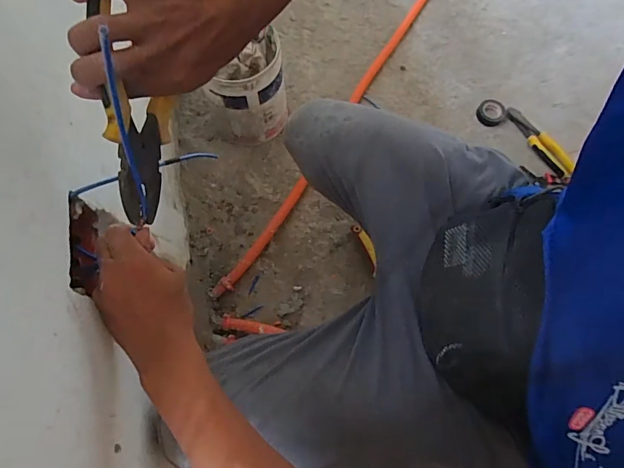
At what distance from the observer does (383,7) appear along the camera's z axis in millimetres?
1046

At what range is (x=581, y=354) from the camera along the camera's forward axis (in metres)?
0.309

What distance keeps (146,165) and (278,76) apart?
497 mm

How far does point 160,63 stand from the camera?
0.993 ft

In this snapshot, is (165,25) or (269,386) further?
(269,386)

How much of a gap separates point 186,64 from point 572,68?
1.060 metres

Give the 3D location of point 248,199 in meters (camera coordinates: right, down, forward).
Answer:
(-0.136, -0.074, 0.867)

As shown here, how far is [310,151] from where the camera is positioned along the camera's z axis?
0.634 meters

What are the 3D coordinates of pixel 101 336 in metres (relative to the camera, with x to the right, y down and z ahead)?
(-0.179, 0.087, 0.345)

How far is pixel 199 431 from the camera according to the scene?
0.298 metres

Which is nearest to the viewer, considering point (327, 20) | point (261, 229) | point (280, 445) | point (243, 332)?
point (280, 445)

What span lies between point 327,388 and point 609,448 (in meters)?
0.238

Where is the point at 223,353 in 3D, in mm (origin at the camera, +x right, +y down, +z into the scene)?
(-95, 128, 437)

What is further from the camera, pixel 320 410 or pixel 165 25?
pixel 320 410

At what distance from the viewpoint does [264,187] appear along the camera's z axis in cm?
86.4

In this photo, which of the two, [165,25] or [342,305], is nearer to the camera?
[165,25]

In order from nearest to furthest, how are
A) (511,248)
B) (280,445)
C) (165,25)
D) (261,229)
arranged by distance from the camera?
(165,25), (280,445), (511,248), (261,229)

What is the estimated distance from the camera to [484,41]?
1015mm

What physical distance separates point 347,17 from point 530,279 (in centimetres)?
89.8

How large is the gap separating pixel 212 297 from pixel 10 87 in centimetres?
53.7

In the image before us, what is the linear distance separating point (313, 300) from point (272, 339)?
13.56 inches

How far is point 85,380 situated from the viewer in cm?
30.8

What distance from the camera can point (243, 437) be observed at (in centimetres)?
30.6
